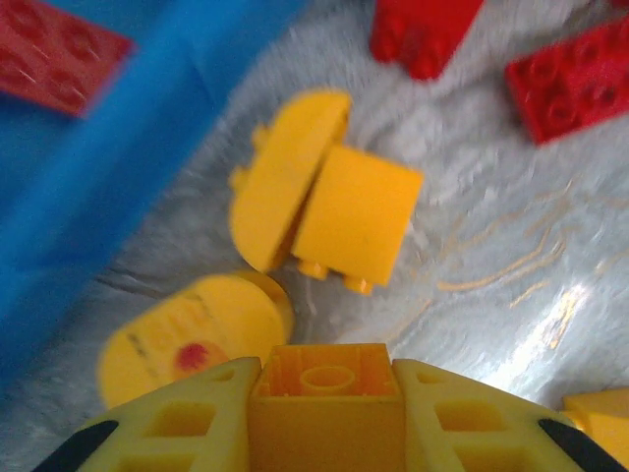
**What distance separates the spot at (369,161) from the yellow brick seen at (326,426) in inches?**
3.1 inches

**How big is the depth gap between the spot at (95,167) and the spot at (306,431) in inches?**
1.0 inches

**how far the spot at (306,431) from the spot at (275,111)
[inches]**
4.7 inches

